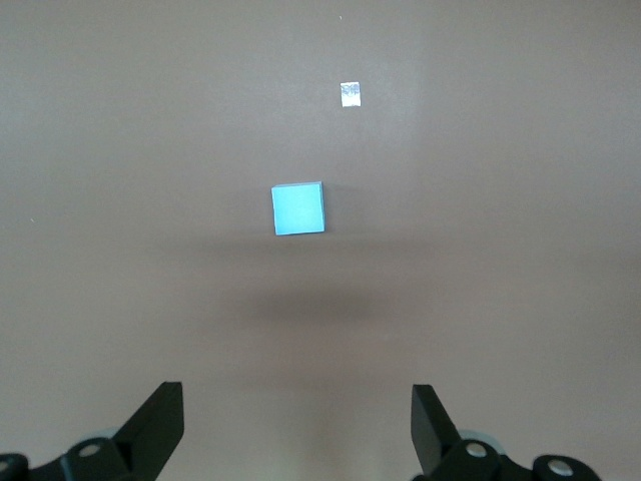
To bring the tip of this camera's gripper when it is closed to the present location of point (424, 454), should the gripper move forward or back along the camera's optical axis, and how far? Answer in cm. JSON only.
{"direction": "back", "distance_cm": 3.5}

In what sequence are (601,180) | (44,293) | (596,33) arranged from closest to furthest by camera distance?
(596,33)
(601,180)
(44,293)

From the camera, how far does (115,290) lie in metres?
0.57

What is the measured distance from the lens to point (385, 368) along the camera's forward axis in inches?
23.52

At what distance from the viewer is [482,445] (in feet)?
0.35

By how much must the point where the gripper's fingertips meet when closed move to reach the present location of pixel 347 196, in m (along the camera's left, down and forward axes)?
(-0.043, -0.128, 0.372)

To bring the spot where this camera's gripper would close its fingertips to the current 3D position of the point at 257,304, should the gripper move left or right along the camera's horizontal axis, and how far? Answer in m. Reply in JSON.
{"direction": "left", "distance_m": 0.087}

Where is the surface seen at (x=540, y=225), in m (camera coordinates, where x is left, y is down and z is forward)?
(-0.306, -0.027, 0.544)

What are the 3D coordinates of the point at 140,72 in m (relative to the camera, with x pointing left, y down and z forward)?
(0.237, -0.223, 0.499)

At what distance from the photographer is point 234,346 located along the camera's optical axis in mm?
590

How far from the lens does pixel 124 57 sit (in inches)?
19.50

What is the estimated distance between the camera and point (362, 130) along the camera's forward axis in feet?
1.69

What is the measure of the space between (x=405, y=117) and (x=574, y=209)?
0.893 ft

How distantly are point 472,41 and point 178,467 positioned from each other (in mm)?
778

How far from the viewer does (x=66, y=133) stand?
518 mm

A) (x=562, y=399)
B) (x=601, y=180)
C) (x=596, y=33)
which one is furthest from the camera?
(x=562, y=399)

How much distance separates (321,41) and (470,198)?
0.29 metres

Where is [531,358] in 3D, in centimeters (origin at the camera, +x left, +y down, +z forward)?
(-31.9, 17.4, 59.2)

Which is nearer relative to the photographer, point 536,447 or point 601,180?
point 601,180

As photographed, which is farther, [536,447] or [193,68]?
[536,447]

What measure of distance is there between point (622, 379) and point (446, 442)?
66.8cm

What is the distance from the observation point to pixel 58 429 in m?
0.62

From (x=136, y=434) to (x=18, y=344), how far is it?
2.091ft

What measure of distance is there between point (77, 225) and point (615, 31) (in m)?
0.76

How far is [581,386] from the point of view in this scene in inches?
23.75

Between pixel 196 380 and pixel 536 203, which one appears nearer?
pixel 536 203

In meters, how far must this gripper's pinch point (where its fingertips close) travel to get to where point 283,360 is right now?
0.45
